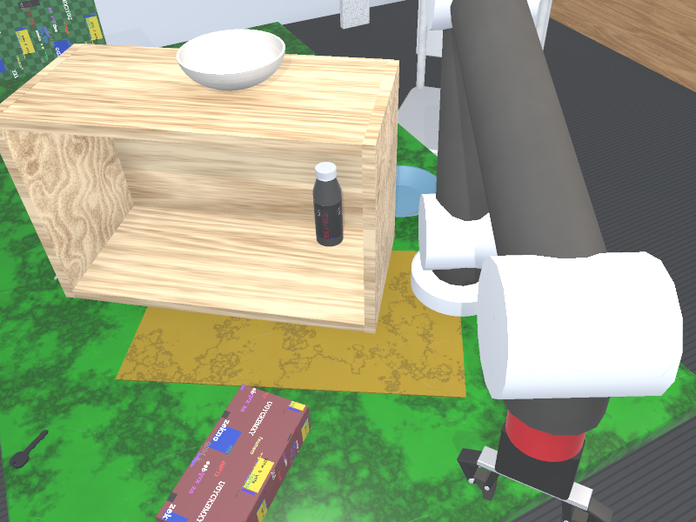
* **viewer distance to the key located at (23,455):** 72 centimeters
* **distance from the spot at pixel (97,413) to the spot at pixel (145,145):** 42 centimeters
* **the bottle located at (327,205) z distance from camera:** 91 centimeters
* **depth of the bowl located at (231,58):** 80 centimeters
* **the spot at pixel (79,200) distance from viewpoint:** 90 centimeters
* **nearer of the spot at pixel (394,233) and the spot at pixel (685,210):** the spot at pixel (394,233)
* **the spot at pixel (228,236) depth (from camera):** 98 centimeters
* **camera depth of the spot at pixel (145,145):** 96 centimeters
